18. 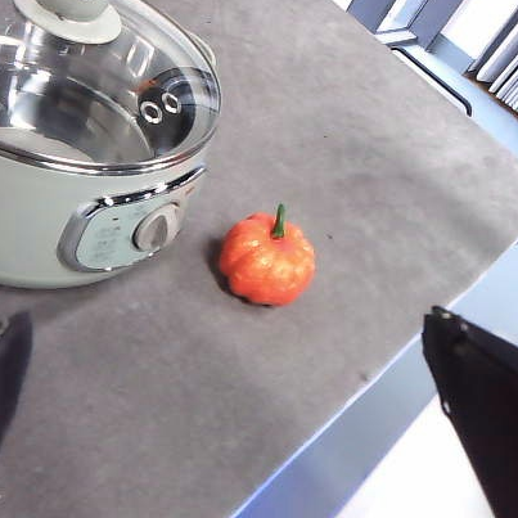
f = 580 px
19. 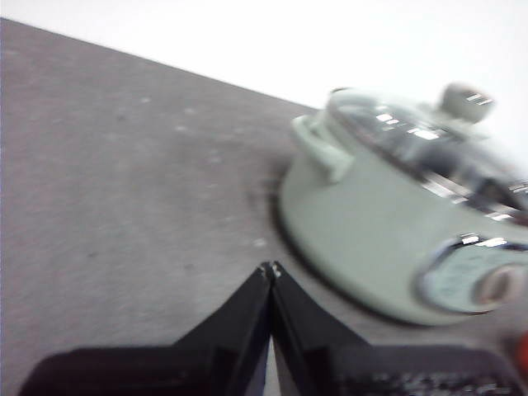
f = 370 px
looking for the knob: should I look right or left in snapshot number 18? Left
